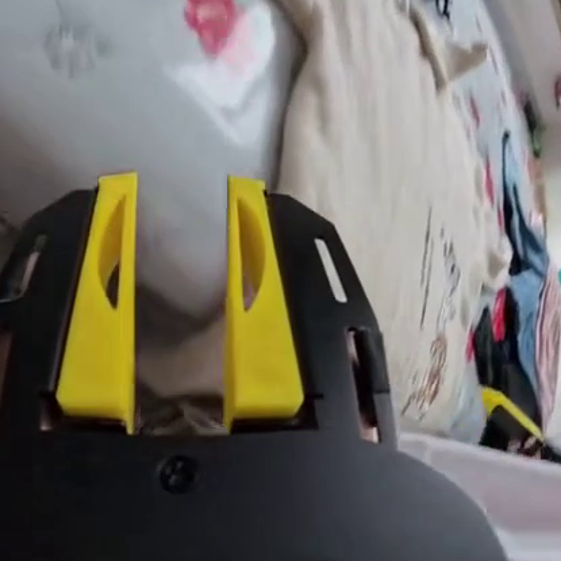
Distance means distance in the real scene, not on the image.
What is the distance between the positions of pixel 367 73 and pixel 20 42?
0.513 meters

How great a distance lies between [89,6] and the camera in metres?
0.235

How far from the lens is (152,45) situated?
28.6cm

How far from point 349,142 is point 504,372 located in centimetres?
138.9

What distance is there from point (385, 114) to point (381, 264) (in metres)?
0.249

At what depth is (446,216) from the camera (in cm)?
81.6

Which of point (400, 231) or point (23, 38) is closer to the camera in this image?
point (23, 38)

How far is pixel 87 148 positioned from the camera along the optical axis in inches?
10.11

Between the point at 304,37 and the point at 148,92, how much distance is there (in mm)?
295

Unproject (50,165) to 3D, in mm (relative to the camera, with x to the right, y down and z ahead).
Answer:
(-175, -83, 246)

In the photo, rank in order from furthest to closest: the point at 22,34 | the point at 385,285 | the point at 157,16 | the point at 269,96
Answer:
1. the point at 385,285
2. the point at 269,96
3. the point at 157,16
4. the point at 22,34

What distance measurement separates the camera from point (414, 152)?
0.683 metres

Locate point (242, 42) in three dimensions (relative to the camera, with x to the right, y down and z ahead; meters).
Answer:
(-0.034, -0.268, 0.376)

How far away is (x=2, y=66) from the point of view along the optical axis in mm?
196

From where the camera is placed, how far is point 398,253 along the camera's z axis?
0.625 m

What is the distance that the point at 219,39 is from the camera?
1.147ft

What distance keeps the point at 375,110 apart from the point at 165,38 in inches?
14.92

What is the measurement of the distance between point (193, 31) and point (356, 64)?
301 millimetres

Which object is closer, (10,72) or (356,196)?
(10,72)

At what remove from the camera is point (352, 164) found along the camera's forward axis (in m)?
0.513

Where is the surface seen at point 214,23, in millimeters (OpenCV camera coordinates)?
(-62, -274, 344)

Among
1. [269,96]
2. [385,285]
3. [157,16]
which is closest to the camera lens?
[157,16]
